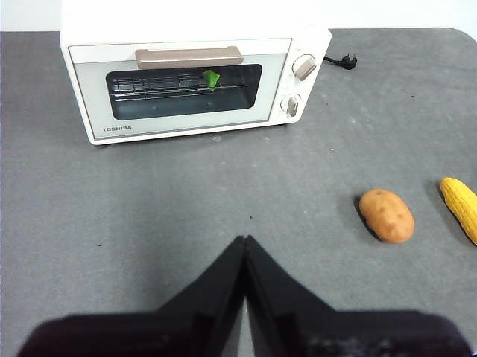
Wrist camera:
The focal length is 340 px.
one word, left or right: which side of the yellow corn cob is the round brown potato on in the picture?
Answer:
left
Would the robot find the round brown potato too wide for its fingers, which open to 10 cm?
Answer:
no
